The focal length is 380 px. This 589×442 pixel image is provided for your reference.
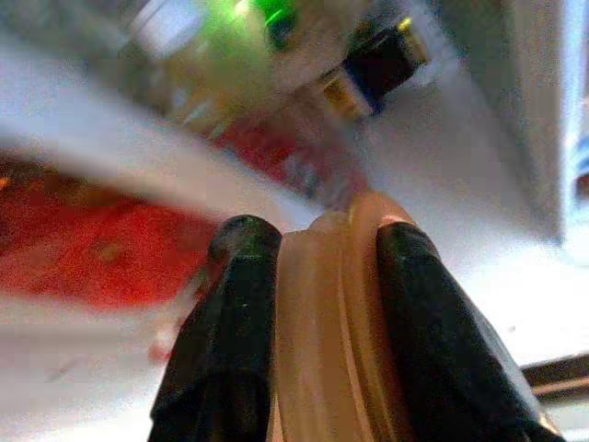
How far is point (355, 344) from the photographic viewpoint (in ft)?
0.230

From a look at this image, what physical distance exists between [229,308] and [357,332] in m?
0.025

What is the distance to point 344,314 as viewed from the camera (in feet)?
0.246

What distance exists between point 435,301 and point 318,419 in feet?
0.095

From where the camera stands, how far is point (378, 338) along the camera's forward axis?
7.0cm

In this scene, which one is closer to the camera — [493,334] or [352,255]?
[493,334]

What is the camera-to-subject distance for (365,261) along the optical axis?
3.22 inches

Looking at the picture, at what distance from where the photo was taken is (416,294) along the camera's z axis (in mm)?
65

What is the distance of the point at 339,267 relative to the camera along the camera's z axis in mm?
85

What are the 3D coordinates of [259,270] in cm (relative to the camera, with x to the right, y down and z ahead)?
(-0.7, 1.0, 7.3)

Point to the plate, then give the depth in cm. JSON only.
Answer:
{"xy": [322, 350], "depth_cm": 7.2}

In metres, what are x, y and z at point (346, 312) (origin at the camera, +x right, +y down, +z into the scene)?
(0.010, 0.019, 0.075)

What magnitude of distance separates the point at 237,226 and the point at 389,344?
4.6 centimetres

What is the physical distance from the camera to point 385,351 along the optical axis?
0.068m

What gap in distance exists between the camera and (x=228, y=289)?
0.215 feet

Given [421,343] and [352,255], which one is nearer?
[421,343]
